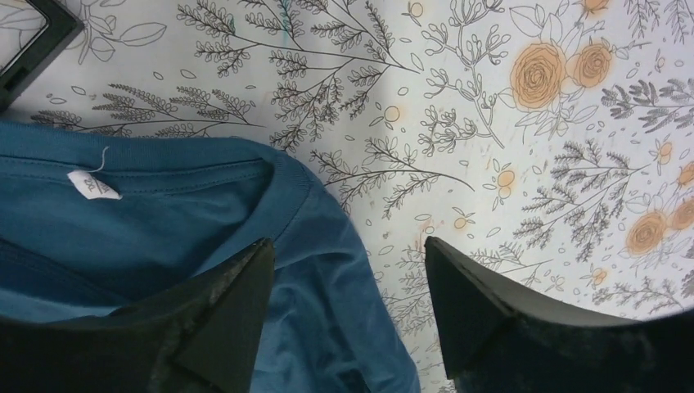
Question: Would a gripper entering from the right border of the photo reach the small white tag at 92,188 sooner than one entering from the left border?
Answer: No.

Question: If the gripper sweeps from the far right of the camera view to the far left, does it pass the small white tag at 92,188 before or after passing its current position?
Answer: After.

